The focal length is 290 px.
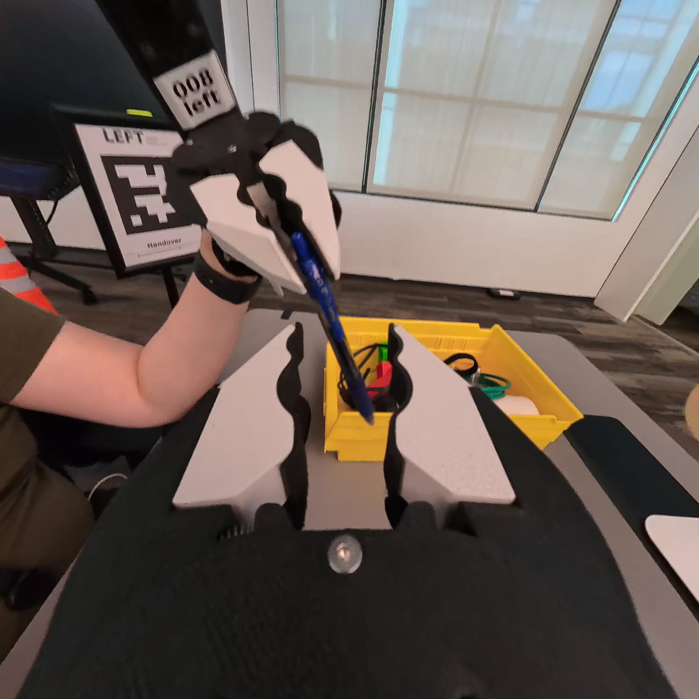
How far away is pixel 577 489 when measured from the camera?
0.373 m

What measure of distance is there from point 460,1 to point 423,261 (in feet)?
5.644

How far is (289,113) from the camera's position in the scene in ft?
7.525

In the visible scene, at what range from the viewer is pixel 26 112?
1082 mm

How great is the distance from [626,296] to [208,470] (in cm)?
368.3

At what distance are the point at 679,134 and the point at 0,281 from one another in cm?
434.4

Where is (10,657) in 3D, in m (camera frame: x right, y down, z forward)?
(-0.251, 0.228, 0.217)

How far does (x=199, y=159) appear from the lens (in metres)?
0.172

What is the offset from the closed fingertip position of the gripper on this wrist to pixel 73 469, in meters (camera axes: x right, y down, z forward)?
(-0.454, 0.212, 0.331)

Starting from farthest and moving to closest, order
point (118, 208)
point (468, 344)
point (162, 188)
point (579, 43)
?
point (579, 43), point (162, 188), point (118, 208), point (468, 344)

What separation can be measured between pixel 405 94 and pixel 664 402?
8.896 ft

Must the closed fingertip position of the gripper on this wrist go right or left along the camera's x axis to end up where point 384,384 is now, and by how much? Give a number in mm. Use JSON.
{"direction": "right", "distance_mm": 53}

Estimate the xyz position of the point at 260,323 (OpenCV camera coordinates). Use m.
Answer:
(-0.195, -0.058, 0.646)

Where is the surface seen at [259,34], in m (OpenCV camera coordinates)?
(-0.615, -2.156, 2.009)

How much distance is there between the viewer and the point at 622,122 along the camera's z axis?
89.87 inches

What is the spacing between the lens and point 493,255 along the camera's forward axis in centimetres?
279.3

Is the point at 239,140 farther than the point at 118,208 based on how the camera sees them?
No

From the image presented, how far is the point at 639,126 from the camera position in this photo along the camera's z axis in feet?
7.520

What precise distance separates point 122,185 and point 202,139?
1.994ft

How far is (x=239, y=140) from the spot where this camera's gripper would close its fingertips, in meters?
0.133

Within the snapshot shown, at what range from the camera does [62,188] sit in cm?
121.2

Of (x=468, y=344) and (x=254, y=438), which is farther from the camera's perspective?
(x=468, y=344)

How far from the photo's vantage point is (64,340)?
0.328 meters

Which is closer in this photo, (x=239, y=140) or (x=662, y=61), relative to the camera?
(x=239, y=140)

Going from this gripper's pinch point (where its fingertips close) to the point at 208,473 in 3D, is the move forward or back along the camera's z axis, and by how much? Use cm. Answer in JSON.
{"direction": "back", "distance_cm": 8.6}

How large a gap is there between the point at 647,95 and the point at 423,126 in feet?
5.415

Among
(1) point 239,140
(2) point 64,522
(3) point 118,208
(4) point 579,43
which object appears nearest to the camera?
(1) point 239,140
